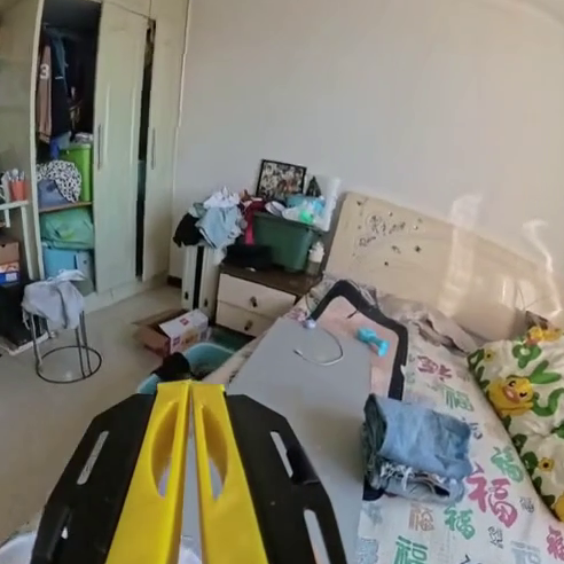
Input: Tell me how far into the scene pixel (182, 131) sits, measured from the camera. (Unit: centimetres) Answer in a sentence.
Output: The z-distance from the camera to pixel (182, 131) is 304.4 centimetres.
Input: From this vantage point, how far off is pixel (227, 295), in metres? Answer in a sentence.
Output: The distance between the lens and pixel (227, 295) is 2.425 metres.
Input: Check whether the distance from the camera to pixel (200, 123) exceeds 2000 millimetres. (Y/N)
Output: Y
